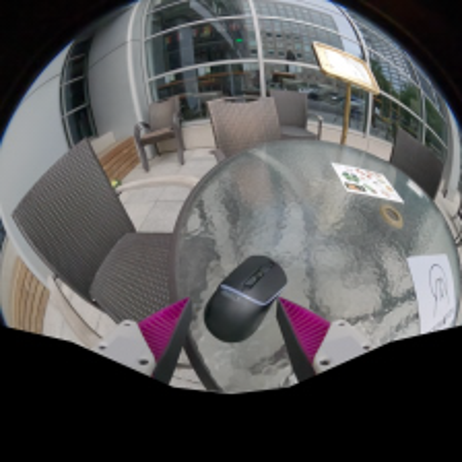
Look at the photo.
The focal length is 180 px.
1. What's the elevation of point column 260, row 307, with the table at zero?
It's 3cm up.
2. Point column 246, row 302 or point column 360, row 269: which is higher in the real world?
It's point column 246, row 302.
